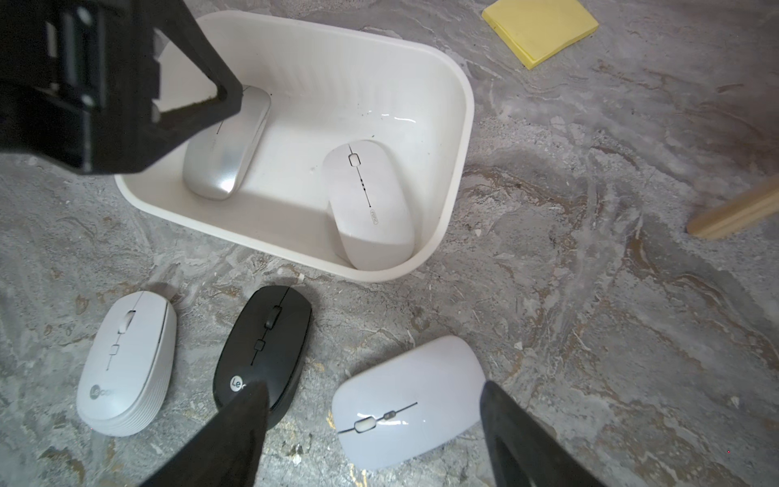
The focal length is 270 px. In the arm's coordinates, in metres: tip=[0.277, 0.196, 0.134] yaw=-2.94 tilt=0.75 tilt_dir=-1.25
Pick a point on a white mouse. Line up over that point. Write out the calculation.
White mouse: at (411, 396)
Where the gripper would land: (390, 359)
Gap right in the picture ~ 0.015 m
Gap up in the picture ~ -0.021 m
Picture right, in the arm's axes = (cos(yaw), sin(yaw)) = (cos(-2.94), sin(-2.94)) = (-0.980, -0.200)
Picture up, in the arm's axes = (-sin(yaw), cos(yaw)) = (0.200, -0.980)
Move = gap right * picture right + gap up * picture up = 0.015 * (-0.980, -0.200) + (-0.021) * (0.200, -0.980) = (-0.019, 0.018) m
Goal = tip + move = (0.277, 0.196) + (-0.019, 0.018) = (0.258, 0.214) m
Distance to move = sqrt((-0.019)**2 + 0.018**2) = 0.026 m
Already lined up (within 0.02 m)? 0.026 >= 0.02, so no
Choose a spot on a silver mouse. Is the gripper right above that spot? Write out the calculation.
Silver mouse: at (228, 152)
Where the gripper would land: (390, 359)
Gap right in the picture ~ -0.144 m
Gap up in the picture ~ 0.159 m
Picture right, in the arm's axes = (cos(yaw), sin(yaw)) = (cos(-2.94), sin(-2.94)) = (-0.980, -0.200)
Picture up, in the arm's axes = (-sin(yaw), cos(yaw)) = (0.200, -0.980)
Move = gap right * picture right + gap up * picture up = -0.144 * (-0.980, -0.200) + 0.159 * (0.200, -0.980) = (0.173, -0.127) m
Goal = tip + move = (0.277, 0.196) + (0.173, -0.127) = (0.450, 0.069) m
Distance to move = sqrt(0.173**2 + (-0.127)**2) = 0.215 m
Lined up (within 0.02 m)? 0.215 >= 0.02, so no
